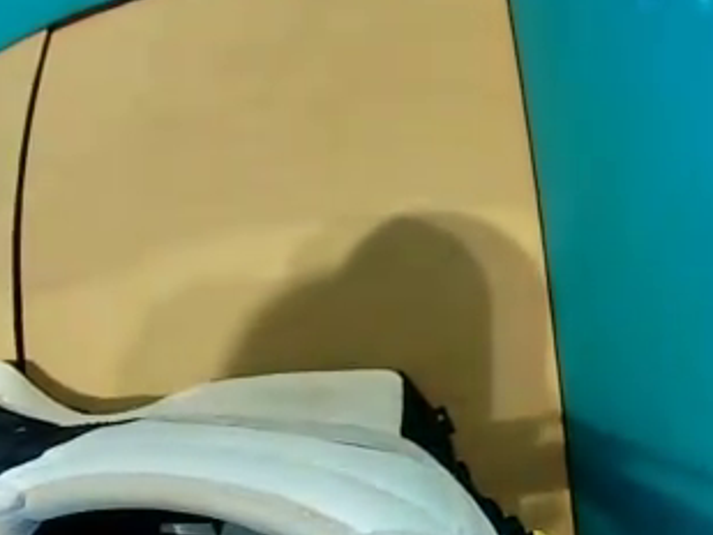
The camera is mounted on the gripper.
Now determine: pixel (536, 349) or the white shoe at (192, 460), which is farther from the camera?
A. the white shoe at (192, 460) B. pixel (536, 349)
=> B
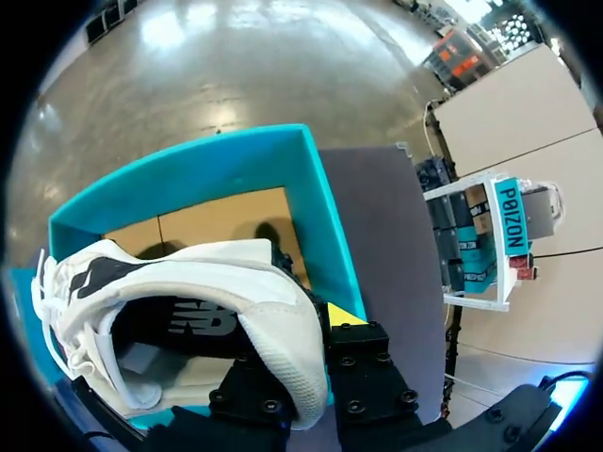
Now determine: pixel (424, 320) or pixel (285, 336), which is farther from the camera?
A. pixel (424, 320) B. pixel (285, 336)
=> A
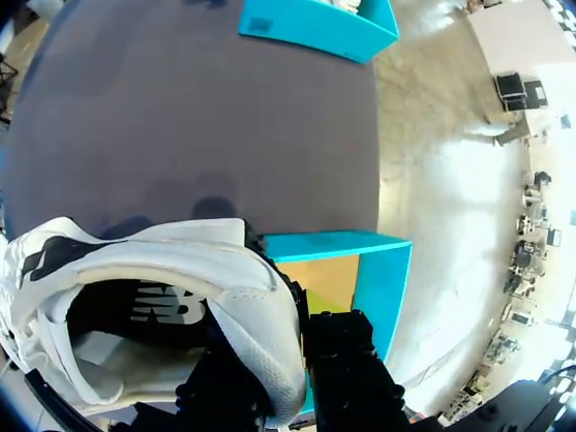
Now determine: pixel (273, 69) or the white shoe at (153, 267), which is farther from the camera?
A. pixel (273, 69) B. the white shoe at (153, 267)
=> A
